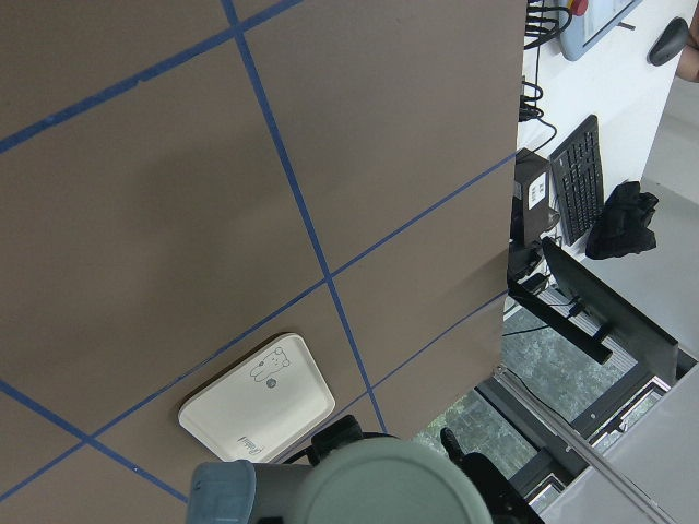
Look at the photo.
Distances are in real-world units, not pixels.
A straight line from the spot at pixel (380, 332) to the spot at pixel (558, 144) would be 59.0 centimeters long.
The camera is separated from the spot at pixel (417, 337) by 106.1 centimeters.
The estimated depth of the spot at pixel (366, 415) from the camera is 113.9 centimeters.
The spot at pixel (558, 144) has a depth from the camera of 112.7 centimeters.
